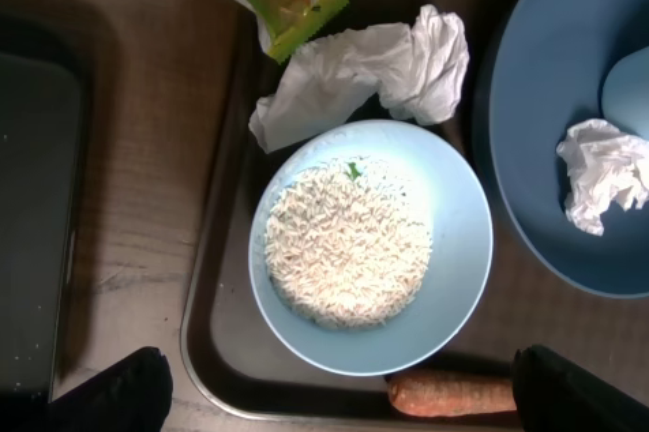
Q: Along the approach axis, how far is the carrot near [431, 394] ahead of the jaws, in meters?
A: Close to 0.107 m.
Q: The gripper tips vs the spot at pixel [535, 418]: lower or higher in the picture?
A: The gripper tips are higher in the picture.
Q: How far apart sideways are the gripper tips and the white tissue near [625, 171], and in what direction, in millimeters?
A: For the white tissue near [625, 171]: 165 mm to the right.
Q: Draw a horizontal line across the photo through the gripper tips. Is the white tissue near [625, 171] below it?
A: No.
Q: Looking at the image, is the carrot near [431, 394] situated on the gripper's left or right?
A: Right, as far as I can tell.
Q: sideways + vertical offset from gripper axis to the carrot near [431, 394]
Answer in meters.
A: To line the gripper up with the carrot near [431, 394] in its own frame, it should move 0.052 m to the right and 0.128 m down.
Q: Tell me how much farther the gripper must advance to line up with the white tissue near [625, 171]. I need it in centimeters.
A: It's 16.7 cm.
